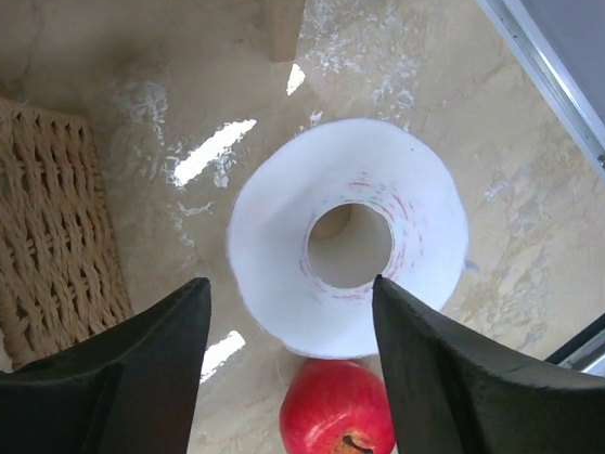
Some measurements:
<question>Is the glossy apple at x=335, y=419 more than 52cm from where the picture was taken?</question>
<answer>no</answer>
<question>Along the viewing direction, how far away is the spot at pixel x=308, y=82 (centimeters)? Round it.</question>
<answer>Looks like 29cm.</answer>
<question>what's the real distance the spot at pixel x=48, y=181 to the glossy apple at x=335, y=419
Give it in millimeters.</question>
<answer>Straight line: 210mm.</answer>
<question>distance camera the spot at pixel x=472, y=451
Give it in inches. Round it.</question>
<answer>It's about 3in away.</answer>
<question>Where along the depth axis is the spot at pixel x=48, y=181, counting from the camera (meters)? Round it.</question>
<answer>0.22m.</answer>
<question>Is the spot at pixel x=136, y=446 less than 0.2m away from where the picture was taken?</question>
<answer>yes</answer>
